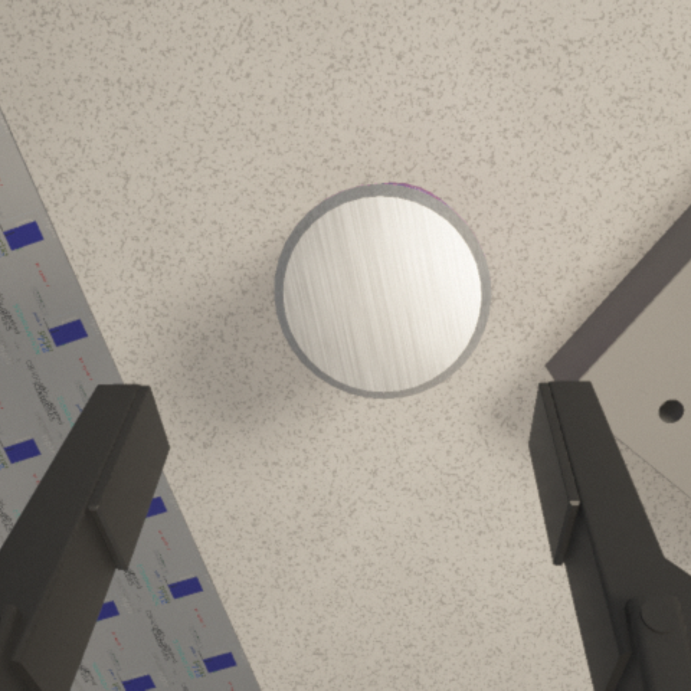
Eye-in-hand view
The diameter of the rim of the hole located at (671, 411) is 1.1 cm.
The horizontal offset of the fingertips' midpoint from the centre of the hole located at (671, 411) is 13.7 cm.
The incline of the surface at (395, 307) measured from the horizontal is 0 deg.
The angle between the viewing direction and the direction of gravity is 15 deg.
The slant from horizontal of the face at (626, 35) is 0 deg.
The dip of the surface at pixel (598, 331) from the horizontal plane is 90 deg.
